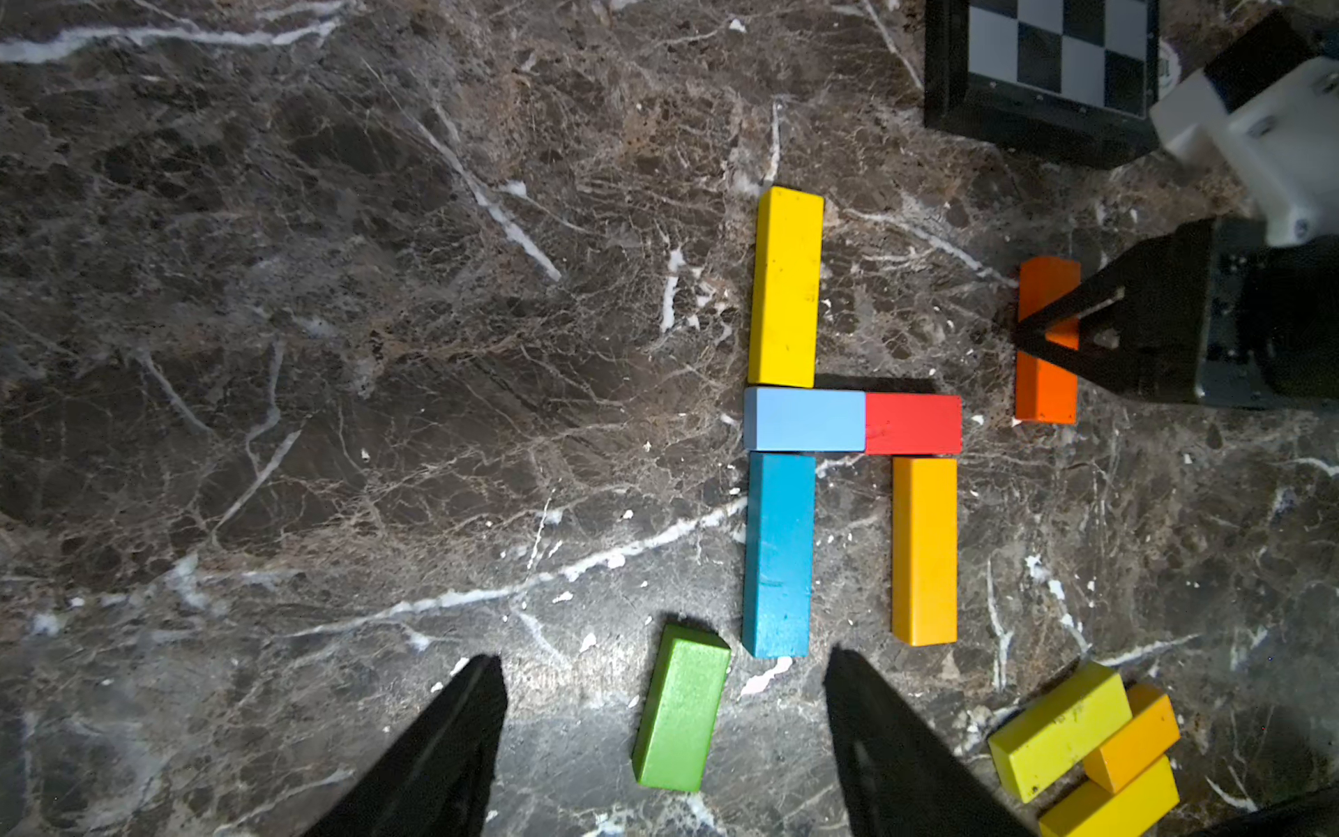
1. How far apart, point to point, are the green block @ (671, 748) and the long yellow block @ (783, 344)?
Between the green block @ (671, 748) and the long yellow block @ (783, 344), the distance is 180 mm.
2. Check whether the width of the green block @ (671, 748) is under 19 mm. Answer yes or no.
No
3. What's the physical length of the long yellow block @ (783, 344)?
The span of the long yellow block @ (783, 344) along its longest direction is 90 mm.
